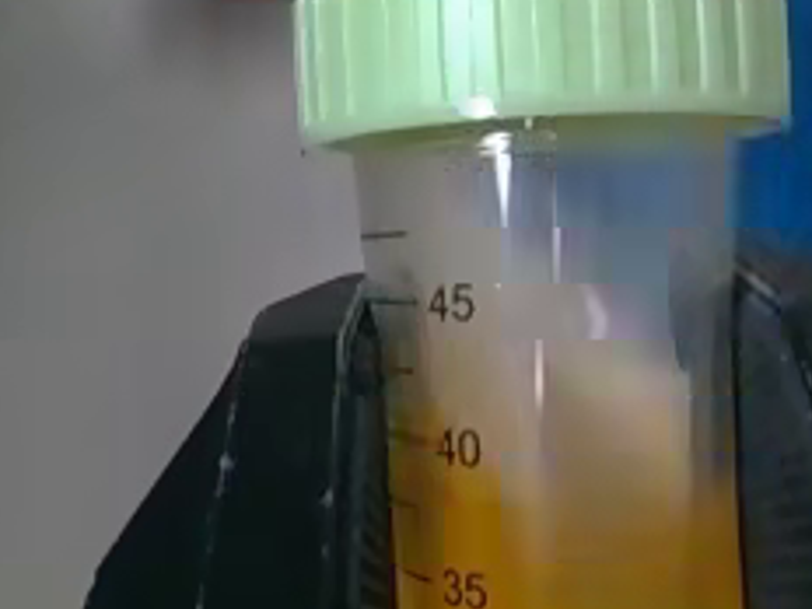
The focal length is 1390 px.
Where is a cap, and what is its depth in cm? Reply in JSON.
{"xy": [540, 19], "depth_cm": 8.3}
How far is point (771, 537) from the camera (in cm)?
8.6
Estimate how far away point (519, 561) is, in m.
0.090
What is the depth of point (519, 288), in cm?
8.7
